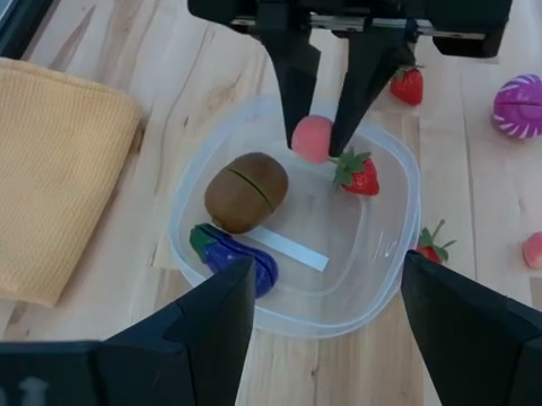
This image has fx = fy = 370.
> Which object has less sideways clearance from the picture's right border, the brown kiwi or the red strawberry located at (358, 176)?
the red strawberry
> In a pixel editor, which arrow, right or left, would you hold to drag a marker placed on the brown kiwi over to the red strawberry located at (358, 176)?
right
